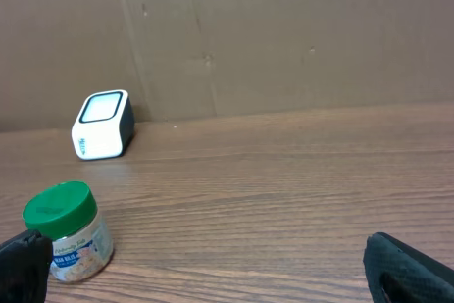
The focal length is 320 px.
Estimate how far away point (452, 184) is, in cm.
36.1
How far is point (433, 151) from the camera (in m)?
0.422
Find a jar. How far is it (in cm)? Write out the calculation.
Location: (61, 212)
Endpoints: (49, 189), (91, 275)
Size in pixels = √((91 - 49)² + (275 - 189)²) = 96 px
Actual size ≈ 9.8 cm
Depth = focal length · actual size / size in pixels = 320 · 9.8 / 96 = 32.7 cm
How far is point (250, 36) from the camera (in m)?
0.575
